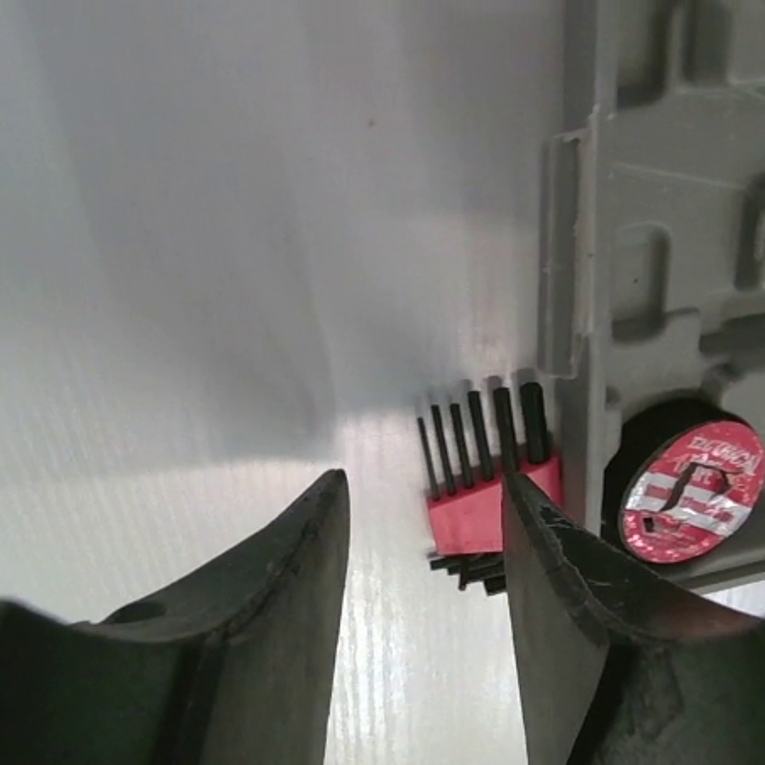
(1) How far laterally do the gripper fingers have to travel to be aligned with the tape roll at x=686, y=474 (cm)?
Solution: right: 6.4
(2) How far should I advance the hand so its fingertips are level with the tape roll at x=686, y=474 (cm)? Digits only.
Solution: 0.8
